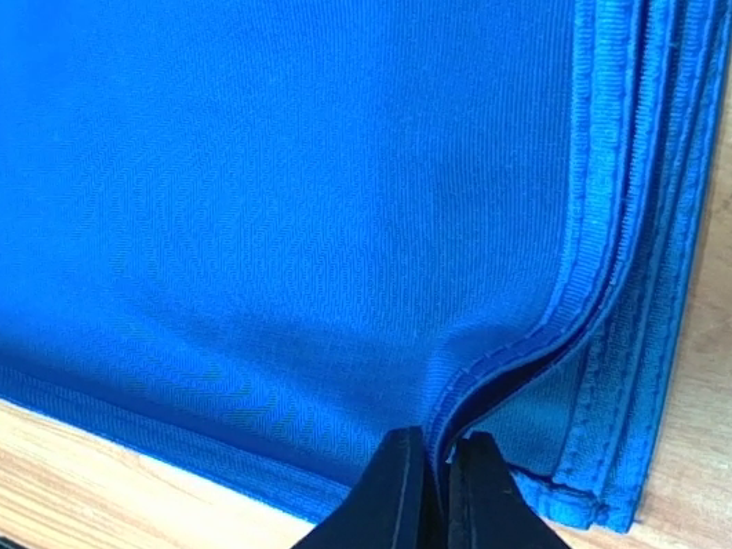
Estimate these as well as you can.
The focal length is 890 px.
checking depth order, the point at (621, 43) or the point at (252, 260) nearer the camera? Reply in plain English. The point at (621, 43) is closest.
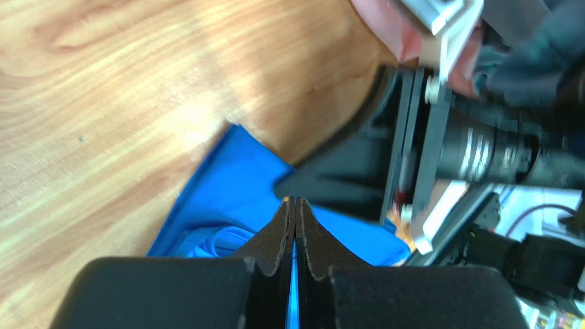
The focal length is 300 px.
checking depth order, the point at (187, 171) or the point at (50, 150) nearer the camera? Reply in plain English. The point at (50, 150) is closest.
